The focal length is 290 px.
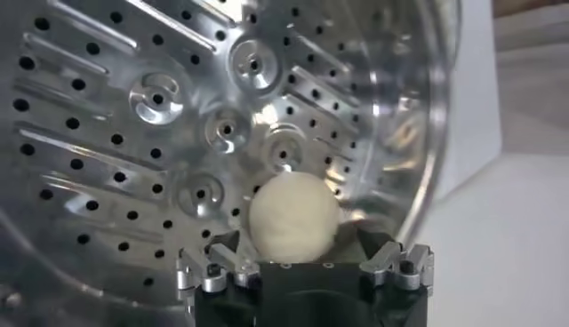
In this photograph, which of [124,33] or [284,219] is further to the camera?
[284,219]

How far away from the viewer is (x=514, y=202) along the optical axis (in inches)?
20.44

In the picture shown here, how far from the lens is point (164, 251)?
21.6 centimetres

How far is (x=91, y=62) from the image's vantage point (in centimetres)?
17.3

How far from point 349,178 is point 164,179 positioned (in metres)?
0.158

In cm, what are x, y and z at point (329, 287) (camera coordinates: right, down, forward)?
(2.1, 5.8, 14.3)

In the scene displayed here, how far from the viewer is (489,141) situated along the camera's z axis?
0.609 m

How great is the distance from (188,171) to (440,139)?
193 millimetres

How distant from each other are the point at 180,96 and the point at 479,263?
48.1cm

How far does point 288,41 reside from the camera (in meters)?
0.228

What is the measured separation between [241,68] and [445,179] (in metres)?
0.501

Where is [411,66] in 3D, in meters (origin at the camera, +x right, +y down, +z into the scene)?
(0.094, -0.078, 0.220)

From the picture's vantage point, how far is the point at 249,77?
218mm

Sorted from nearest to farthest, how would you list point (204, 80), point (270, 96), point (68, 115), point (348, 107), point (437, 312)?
point (68, 115)
point (204, 80)
point (270, 96)
point (348, 107)
point (437, 312)

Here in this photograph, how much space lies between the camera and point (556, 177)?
0.535 meters

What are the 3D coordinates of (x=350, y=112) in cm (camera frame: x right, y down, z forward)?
(5.7, -5.1, 26.2)

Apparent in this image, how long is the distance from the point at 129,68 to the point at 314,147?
148mm

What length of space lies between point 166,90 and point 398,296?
184 millimetres

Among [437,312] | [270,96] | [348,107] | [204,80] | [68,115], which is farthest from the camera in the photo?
[437,312]

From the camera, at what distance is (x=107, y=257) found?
0.197 meters

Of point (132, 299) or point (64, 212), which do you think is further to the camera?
point (132, 299)

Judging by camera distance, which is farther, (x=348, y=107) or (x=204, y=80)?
(x=348, y=107)

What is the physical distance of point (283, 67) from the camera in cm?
22.8
